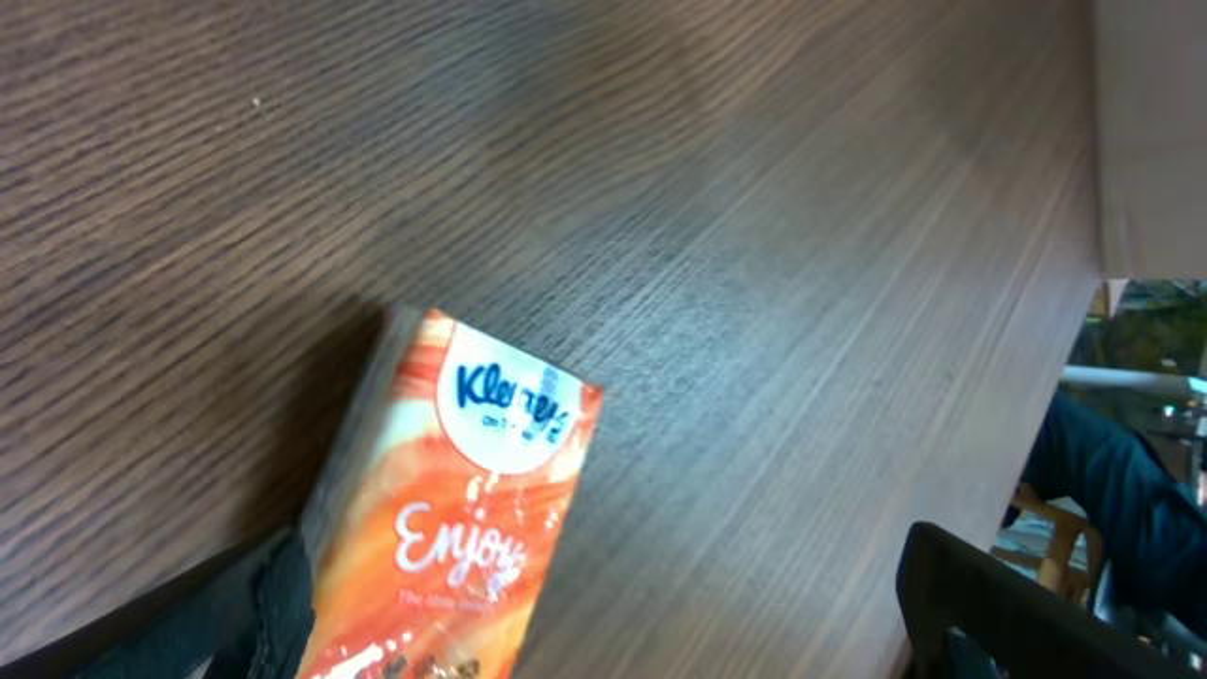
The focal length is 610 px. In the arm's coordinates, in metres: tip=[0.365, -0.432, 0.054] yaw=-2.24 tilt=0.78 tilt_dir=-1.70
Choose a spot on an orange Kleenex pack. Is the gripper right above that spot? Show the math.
Orange Kleenex pack: pixel (438, 506)
Going straight down, the gripper lands at: (486, 496)
Offset right in the picture ≈ -0.010 m
Offset up in the picture ≈ 0.000 m
Picture right, in the arm's axes = (cos(yaw), sin(yaw)) = (cos(-2.24), sin(-2.24)) = (-0.620, -0.784)
Picture up, in the arm's axes = (-sin(yaw), cos(yaw)) = (0.784, -0.620)
Move = offset right × picture right + offset up × picture up = -0.010 × (-0.620, -0.784) + 0.000 × (0.784, -0.620) = (0.006, 0.008) m
New position = tip + move = (0.365, -0.432) + (0.006, 0.008) = (0.371, -0.424) m
Distance to move = √(0.006² + 0.008²) = 0.010 m
Lined up (within 0.02 m)? 0.010 < 0.02, so yes
